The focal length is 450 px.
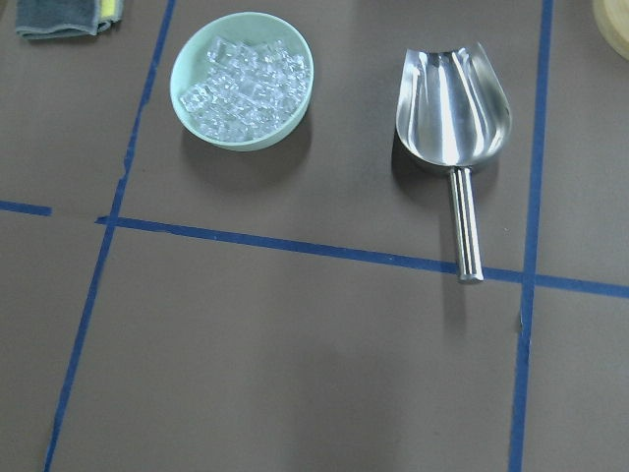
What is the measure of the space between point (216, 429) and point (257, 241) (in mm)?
171

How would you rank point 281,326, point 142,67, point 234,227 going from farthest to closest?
1. point 142,67
2. point 234,227
3. point 281,326

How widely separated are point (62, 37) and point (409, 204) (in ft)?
1.45

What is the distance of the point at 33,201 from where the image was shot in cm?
48.2

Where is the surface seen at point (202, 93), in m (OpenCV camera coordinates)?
(-0.109, -0.136, 0.440)

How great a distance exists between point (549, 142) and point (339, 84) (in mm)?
206

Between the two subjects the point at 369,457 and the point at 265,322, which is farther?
the point at 265,322

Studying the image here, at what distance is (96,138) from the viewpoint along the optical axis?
48.8 cm

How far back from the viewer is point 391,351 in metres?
0.39

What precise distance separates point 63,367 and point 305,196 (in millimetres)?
284

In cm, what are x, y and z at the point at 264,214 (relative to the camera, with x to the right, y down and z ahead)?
(-4.9, -1.9, 44.0)

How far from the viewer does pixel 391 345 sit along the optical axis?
394 mm

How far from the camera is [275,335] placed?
0.41 m

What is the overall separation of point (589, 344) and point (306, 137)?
310mm

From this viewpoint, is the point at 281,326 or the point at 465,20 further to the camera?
the point at 465,20

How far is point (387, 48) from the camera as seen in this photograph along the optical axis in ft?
1.51

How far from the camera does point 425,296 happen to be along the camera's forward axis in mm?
400

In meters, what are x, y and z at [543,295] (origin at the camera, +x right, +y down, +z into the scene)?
(0.194, 0.052, 0.386)

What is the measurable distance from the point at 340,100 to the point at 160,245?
22.9 cm

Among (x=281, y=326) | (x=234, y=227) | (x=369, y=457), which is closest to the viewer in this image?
(x=369, y=457)

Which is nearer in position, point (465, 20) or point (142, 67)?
point (465, 20)

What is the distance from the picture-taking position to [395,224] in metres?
0.42

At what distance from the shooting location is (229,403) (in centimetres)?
40.3
